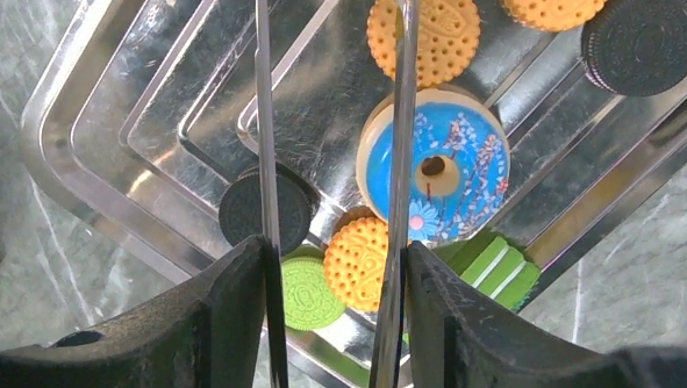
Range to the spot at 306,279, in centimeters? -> It's roughly 26.6 centimeters from the lens.
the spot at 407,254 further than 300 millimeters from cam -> no
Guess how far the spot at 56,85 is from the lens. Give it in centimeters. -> About 24.4 centimeters from the camera.
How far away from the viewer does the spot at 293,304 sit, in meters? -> About 0.272 meters.
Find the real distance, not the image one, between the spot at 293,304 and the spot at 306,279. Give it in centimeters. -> About 1.8 centimeters, straight-line.
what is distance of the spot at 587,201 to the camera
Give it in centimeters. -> Maybe 24.4 centimeters.
